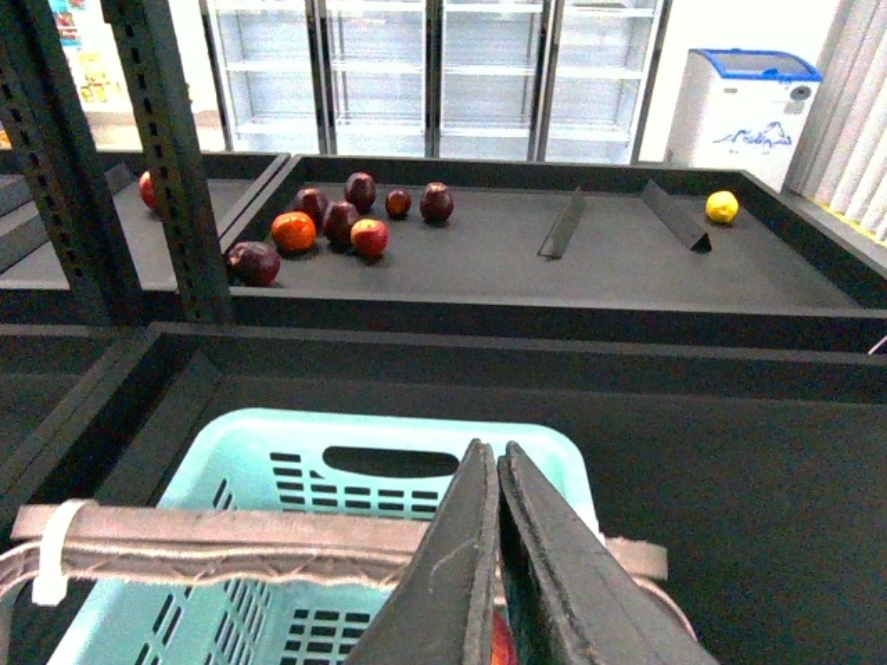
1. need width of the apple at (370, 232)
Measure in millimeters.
About 71 mm
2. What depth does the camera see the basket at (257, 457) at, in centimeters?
About 42.4 cm
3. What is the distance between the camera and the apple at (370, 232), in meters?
About 1.087 m
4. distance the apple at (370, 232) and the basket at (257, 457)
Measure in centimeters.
About 72.7 cm
